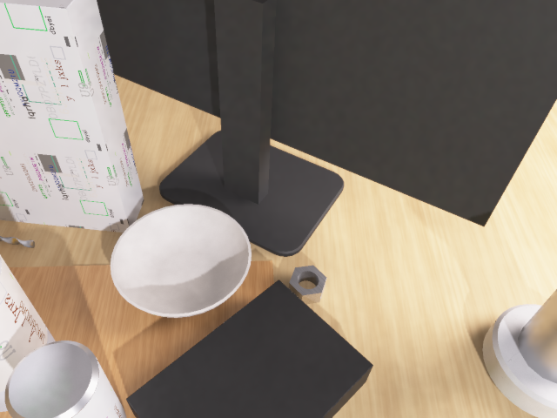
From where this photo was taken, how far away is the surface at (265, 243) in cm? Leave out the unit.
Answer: 58.9
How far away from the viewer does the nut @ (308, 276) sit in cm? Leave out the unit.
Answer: 55.9
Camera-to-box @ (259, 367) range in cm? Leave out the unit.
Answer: 44.6
